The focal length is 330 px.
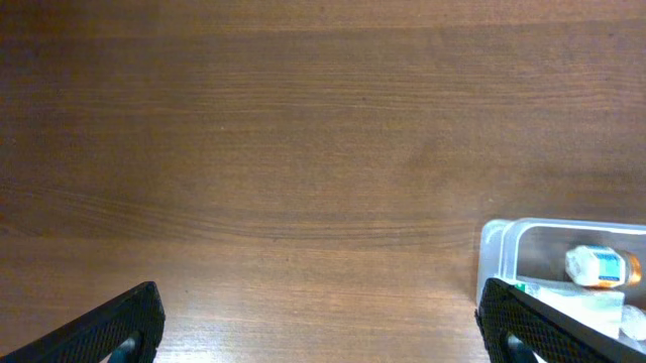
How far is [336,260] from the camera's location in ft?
1.352

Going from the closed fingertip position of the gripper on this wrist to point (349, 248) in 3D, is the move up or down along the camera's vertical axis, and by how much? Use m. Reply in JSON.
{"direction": "down", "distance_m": 0.049}

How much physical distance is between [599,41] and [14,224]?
0.803 meters

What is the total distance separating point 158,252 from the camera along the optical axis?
437 mm

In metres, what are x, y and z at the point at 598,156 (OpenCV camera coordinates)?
(0.322, -0.030, 0.382)

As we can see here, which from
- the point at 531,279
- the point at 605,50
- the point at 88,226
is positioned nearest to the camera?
the point at 531,279

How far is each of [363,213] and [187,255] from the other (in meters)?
0.240

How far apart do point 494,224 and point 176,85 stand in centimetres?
44.7

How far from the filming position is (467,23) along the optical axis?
40.3cm

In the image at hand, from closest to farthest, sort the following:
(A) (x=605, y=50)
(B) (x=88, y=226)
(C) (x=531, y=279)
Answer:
(C) (x=531, y=279), (A) (x=605, y=50), (B) (x=88, y=226)

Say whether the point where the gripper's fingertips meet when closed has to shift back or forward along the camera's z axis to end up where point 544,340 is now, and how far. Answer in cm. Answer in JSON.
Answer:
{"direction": "back", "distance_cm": 2.6}

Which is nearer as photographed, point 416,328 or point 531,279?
point 531,279

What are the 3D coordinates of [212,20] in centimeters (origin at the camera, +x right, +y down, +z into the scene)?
(-15.2, -21.9, 43.9)

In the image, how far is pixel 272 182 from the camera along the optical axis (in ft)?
1.391

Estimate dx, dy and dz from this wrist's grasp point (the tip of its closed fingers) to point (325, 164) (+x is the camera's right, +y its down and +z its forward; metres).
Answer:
(0.002, -0.056, 0.322)

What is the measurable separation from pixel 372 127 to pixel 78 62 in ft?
1.394

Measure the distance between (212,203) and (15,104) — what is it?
330mm

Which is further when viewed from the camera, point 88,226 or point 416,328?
point 88,226

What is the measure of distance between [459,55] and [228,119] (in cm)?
30.4

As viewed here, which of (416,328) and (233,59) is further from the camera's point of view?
(233,59)

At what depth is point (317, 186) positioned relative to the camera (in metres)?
0.418

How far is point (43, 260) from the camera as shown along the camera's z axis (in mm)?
455

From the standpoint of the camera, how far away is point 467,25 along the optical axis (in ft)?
1.321

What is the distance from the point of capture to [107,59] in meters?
0.454

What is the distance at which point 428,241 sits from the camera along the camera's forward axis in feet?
1.315

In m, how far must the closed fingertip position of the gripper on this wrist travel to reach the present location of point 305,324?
0.351

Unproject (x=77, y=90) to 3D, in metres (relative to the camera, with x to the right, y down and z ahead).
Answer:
(-0.350, -0.130, 0.458)
